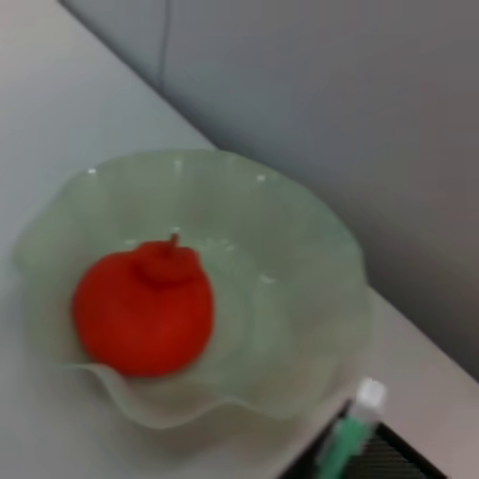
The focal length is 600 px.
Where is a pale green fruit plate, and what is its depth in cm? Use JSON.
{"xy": [280, 258], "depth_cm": 42.9}
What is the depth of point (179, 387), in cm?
37.3
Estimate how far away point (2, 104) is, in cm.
55.1
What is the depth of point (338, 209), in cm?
47.5
